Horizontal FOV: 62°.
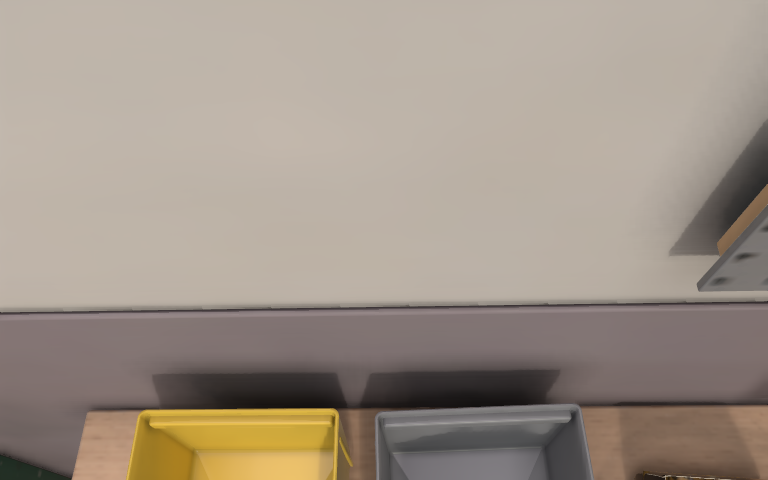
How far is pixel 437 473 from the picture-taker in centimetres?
55.9

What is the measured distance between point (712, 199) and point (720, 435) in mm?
365

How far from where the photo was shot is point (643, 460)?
561mm

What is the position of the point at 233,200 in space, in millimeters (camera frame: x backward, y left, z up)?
(-298, 70, 18)

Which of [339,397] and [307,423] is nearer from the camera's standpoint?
[307,423]

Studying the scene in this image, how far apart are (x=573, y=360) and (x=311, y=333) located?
7.85 inches

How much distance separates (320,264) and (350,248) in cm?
2.6

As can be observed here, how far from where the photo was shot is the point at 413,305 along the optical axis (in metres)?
0.405

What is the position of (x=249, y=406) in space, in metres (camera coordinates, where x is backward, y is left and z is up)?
(-0.603, 0.127, -0.157)

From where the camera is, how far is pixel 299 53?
216mm

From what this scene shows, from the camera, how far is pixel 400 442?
54.2 centimetres

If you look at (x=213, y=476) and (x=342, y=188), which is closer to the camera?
(x=342, y=188)

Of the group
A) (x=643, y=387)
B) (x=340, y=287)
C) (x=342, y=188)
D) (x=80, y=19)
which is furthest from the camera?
(x=643, y=387)

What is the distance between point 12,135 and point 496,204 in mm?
208

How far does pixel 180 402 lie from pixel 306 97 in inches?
17.28

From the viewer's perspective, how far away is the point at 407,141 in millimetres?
258

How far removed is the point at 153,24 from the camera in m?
0.206

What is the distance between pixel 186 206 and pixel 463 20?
0.537 ft

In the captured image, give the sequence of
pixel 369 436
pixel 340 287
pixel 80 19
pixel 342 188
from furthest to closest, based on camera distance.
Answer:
1. pixel 369 436
2. pixel 340 287
3. pixel 342 188
4. pixel 80 19

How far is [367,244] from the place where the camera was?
33.5 centimetres

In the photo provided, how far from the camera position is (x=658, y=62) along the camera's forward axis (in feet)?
0.720

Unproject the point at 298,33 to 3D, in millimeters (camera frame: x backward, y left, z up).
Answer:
(-209, 28, 67)

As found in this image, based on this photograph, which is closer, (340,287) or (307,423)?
(340,287)
